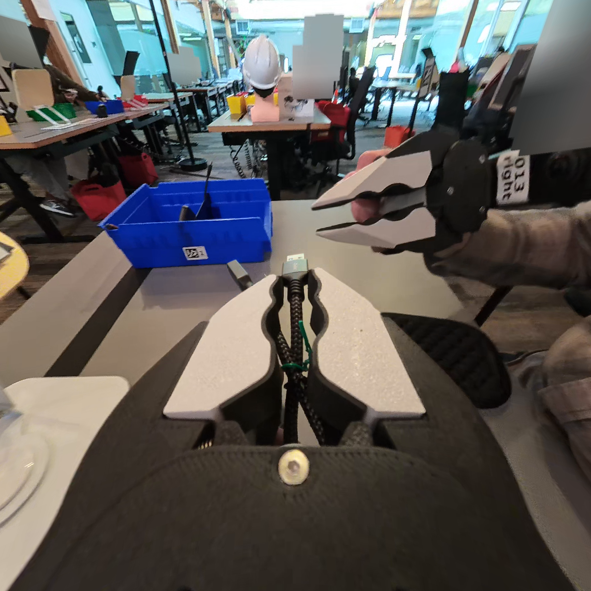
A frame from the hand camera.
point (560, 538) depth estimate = 0.21 metres
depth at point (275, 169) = 1.73 metres
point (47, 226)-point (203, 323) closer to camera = Point (203, 323)
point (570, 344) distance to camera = 0.28 metres
